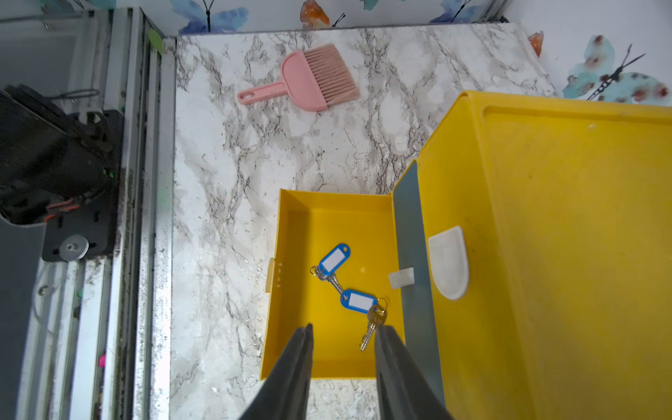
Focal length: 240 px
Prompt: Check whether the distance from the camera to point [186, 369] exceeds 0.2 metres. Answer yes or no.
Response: yes

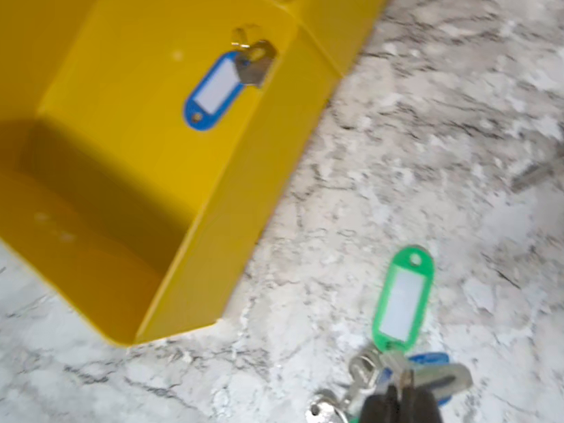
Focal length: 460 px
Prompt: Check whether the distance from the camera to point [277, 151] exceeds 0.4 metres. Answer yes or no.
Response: no

